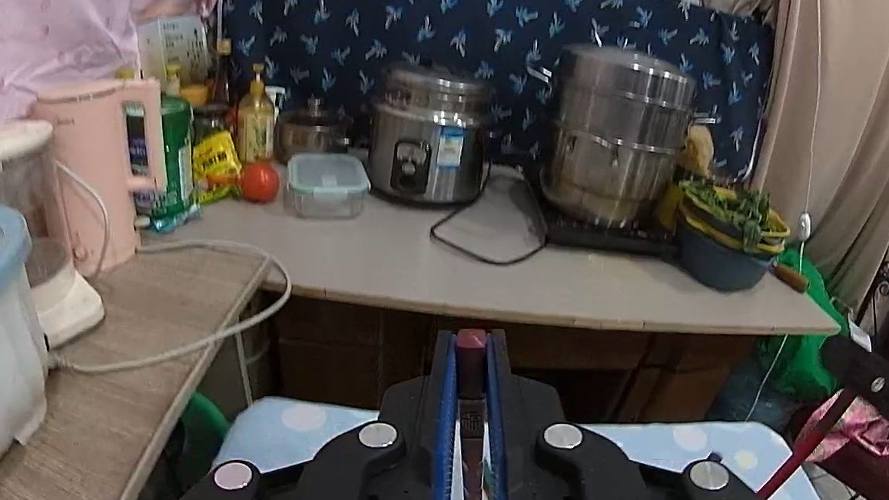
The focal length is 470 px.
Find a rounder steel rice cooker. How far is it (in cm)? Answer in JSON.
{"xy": [432, 145], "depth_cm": 86.8}
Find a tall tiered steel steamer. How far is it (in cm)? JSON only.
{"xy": [615, 128], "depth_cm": 79.4}
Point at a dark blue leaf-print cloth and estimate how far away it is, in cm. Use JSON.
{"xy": [469, 14], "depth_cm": 103.7}
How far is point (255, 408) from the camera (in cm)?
45.8
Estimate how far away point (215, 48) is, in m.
1.04
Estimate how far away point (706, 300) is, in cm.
76.9
